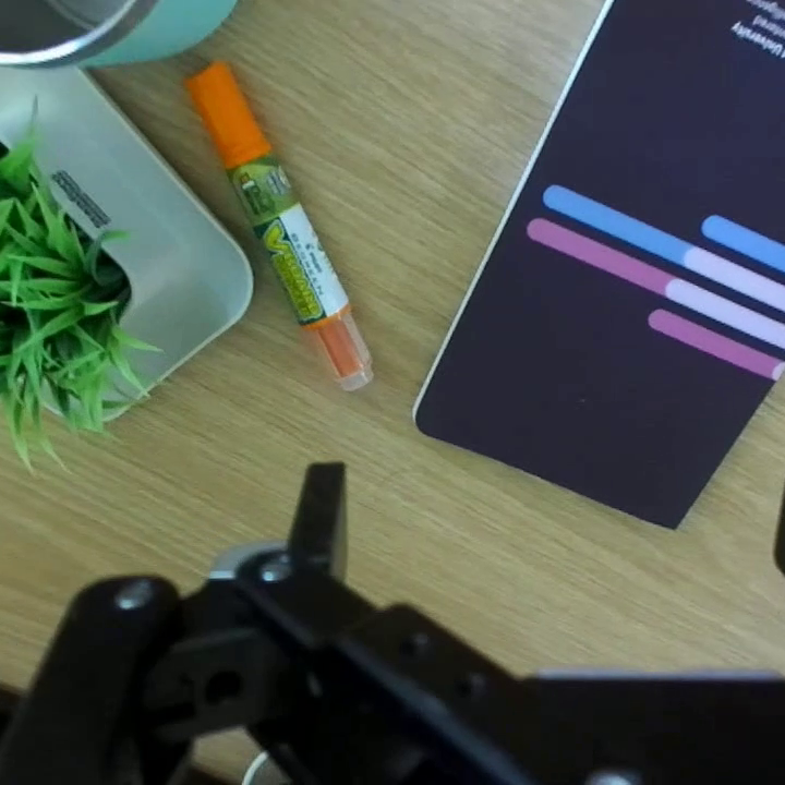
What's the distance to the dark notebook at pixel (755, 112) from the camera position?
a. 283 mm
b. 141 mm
a.
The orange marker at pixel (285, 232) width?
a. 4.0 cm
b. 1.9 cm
b.
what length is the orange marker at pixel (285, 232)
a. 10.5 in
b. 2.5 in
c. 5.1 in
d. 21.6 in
c.
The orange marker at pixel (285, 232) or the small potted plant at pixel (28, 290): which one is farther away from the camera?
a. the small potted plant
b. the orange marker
b.
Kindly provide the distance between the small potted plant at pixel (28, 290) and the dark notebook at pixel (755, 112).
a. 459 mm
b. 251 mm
b.
